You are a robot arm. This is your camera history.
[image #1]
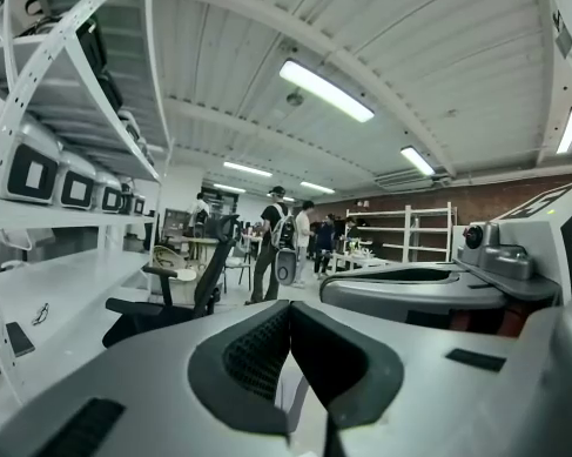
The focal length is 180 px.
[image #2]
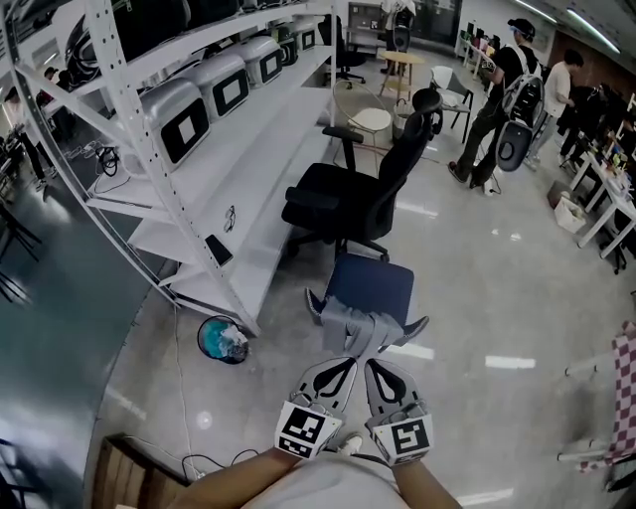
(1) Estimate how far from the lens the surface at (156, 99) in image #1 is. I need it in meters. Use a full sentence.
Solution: The camera is 0.85 m from the surface at (156, 99) in image #1.
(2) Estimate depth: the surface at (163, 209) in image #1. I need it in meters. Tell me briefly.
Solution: The surface at (163, 209) in image #1 sits about 4.62 m away.
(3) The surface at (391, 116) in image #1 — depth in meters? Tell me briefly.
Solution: Approximately 2.02 m.
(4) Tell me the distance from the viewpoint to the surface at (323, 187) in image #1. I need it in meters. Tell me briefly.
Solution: I'd estimate 4.83 m.
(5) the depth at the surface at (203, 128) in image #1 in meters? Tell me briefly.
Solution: Around 2.98 m.
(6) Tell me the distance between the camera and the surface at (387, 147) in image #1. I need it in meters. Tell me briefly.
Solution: I'd say 2.85 m.
